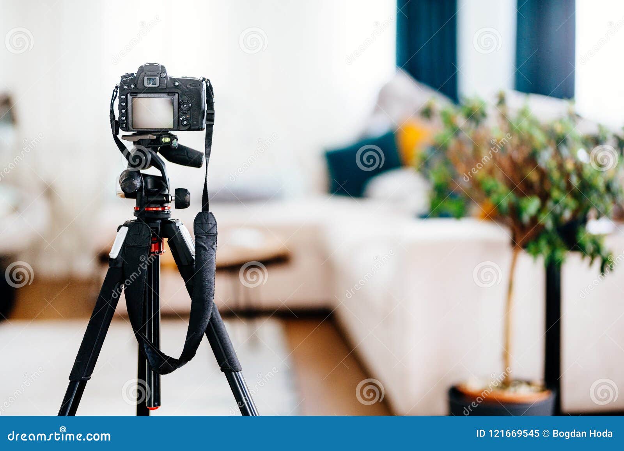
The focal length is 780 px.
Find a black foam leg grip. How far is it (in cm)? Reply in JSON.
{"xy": [98, 326], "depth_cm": 131.5}
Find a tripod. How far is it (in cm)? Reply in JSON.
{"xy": [146, 280], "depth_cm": 134.8}
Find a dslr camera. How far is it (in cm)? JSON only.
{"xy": [161, 101], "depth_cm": 132.0}
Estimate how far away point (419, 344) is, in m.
1.786
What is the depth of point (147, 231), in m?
1.311
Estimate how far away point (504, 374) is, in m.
1.798
